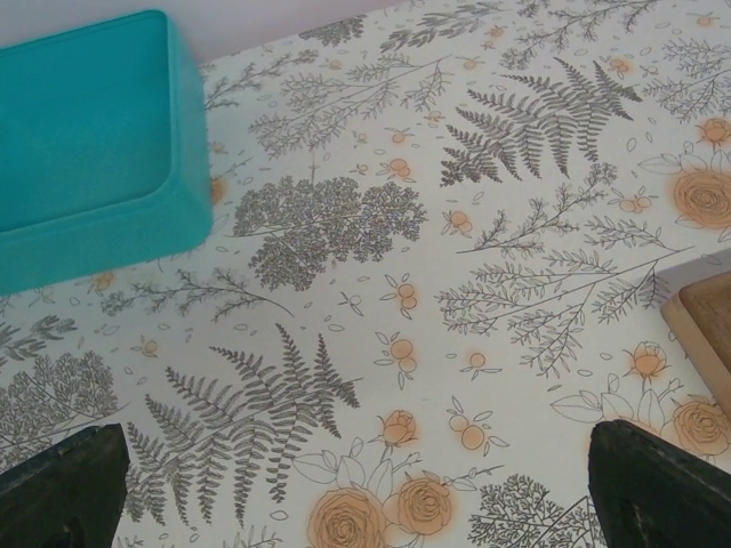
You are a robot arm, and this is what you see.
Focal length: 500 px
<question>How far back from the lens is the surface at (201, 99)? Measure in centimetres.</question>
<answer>38 cm or so.</answer>
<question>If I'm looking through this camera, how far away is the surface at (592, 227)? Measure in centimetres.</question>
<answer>Close to 31 cm.</answer>
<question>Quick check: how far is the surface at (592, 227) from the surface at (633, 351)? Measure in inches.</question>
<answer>Close to 3 in.</answer>
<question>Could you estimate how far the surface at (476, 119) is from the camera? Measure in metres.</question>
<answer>Around 0.36 m.</answer>
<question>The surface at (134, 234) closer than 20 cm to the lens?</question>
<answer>No</answer>
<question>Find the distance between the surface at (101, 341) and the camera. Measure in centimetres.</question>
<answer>About 31 cm from the camera.</answer>
